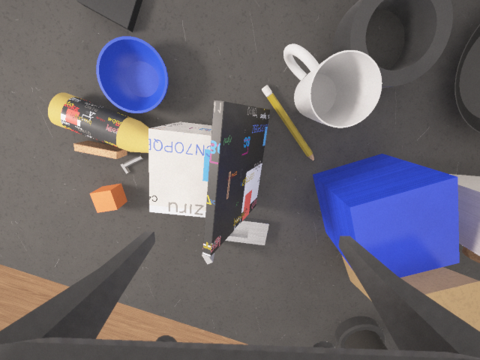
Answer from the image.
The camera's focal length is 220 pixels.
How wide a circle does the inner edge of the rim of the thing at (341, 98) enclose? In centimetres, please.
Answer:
6.8
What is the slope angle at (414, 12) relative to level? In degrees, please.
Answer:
90
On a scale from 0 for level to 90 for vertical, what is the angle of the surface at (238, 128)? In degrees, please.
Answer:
67
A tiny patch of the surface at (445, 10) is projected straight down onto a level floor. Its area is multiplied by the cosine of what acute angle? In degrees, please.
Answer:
0
